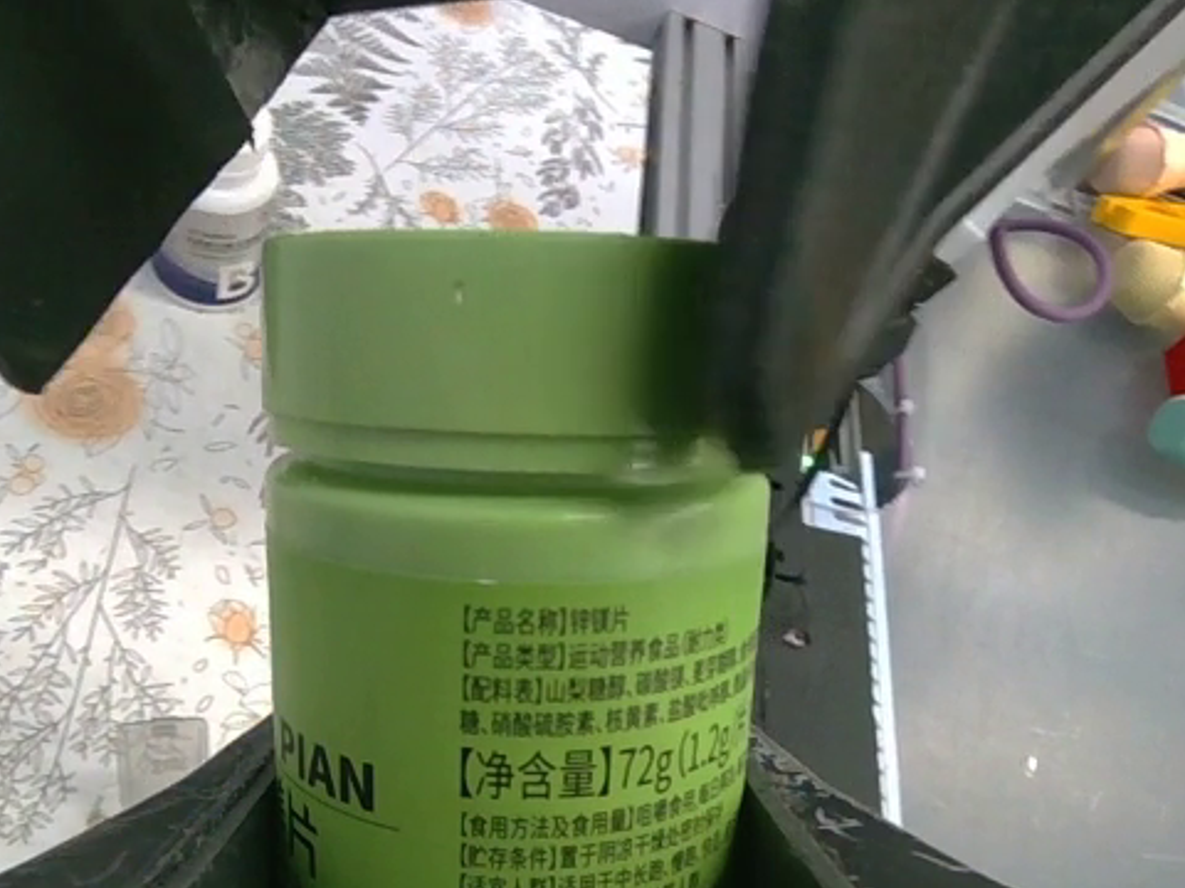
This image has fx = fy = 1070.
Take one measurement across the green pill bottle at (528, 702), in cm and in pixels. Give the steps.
True size ≈ 4.5 cm
Endpoints: (275, 702), (749, 702)
Size in the image = 749 − 275 = 474 px
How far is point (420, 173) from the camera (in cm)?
55.6
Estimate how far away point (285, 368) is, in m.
0.090
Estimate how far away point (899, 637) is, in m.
0.515
